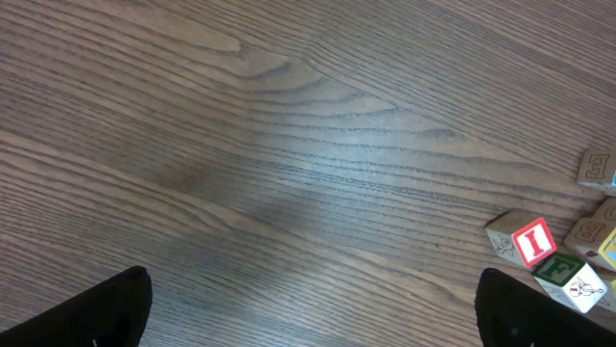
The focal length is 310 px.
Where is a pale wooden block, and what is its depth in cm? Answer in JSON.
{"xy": [518, 231], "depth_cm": 23.6}
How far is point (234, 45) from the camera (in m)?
0.236
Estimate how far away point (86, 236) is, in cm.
22.7
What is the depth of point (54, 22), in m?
0.221
